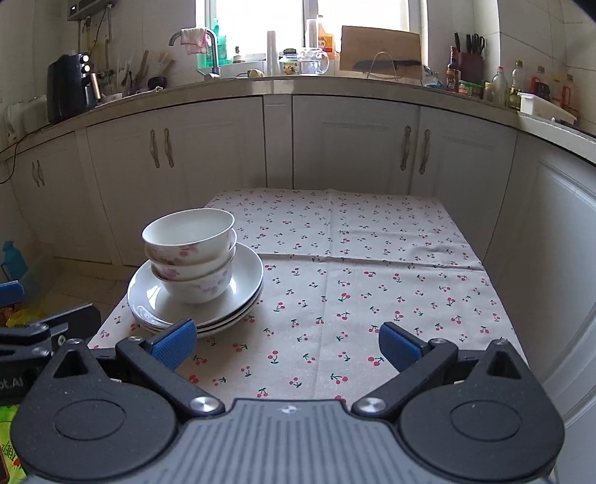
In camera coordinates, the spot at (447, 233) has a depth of 50 cm.
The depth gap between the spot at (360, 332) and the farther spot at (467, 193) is 51 cm.
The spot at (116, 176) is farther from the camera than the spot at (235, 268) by 54 cm.
